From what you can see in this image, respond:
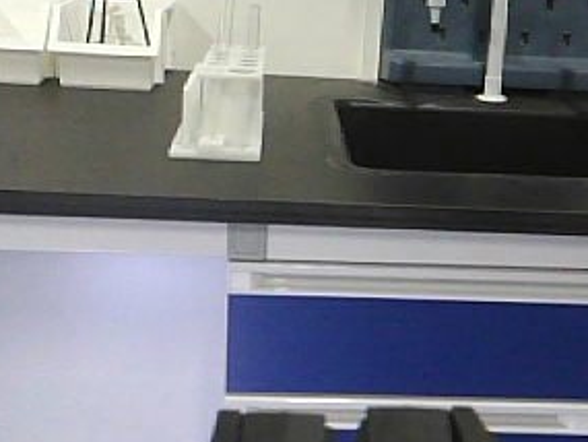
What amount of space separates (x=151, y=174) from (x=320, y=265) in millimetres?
193

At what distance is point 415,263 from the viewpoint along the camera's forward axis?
1000 millimetres

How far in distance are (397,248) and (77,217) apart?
0.30 m

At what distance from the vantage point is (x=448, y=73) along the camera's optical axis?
157.3 centimetres

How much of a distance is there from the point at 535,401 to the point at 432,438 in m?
0.98

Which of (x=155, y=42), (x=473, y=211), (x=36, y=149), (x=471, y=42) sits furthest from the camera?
(x=471, y=42)

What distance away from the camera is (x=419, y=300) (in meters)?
1.02

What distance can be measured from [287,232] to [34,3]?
844 millimetres

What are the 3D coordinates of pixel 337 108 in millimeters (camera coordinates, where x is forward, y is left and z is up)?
(1481, -63, 163)

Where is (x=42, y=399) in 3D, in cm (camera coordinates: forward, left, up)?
(140.1, 33.7, -24.0)

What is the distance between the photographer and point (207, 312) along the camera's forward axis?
4.492 feet

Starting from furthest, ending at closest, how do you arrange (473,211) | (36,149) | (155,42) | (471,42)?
(471,42) → (155,42) → (36,149) → (473,211)

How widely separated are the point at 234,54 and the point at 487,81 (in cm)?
50.1

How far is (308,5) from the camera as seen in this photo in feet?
5.42

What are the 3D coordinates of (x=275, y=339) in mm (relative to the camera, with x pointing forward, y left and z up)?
(1022, 18, -118)

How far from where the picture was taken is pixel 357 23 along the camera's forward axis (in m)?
1.66

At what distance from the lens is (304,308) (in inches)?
39.92

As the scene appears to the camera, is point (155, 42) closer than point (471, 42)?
Yes

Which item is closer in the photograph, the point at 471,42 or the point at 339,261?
the point at 339,261

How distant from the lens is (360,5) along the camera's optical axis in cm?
165.4

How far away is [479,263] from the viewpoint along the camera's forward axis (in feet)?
3.28

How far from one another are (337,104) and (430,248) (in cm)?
53.0

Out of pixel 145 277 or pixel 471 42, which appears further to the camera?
pixel 471 42
